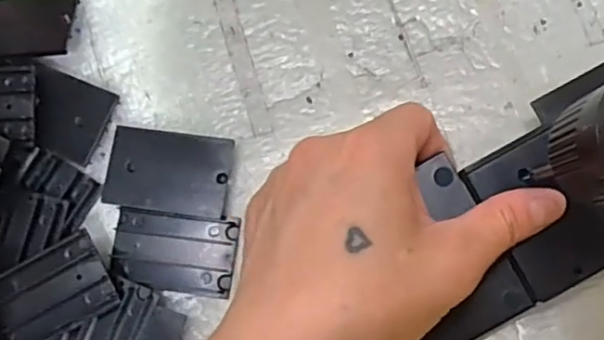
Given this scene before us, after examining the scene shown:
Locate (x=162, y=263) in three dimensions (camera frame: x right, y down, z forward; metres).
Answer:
(-0.061, 0.042, 0.276)

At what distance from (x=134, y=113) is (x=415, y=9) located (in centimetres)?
13.8

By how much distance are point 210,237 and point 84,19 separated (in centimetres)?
12.3

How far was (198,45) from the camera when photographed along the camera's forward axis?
0.962 feet

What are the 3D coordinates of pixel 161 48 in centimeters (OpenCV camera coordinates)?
(-6.4, -5.6, 29.6)

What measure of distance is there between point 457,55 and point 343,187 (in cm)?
11.1

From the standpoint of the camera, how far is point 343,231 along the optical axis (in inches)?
7.49

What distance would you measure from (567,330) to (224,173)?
0.161 metres

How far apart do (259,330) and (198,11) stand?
170 mm

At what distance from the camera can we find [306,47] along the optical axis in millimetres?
286

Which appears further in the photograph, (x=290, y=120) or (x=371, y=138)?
(x=290, y=120)

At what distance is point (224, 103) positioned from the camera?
11.33 inches

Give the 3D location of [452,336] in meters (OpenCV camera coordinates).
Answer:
(0.061, 0.067, 0.237)

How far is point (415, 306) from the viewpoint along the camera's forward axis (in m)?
0.187

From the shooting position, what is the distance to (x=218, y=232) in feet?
0.891

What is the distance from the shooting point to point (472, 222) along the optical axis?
0.678ft

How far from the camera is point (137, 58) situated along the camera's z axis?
0.297 m

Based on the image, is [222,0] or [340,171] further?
[222,0]

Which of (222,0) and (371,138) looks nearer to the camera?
(371,138)

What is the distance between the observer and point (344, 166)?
202mm

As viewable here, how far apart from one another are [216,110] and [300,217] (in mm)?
105
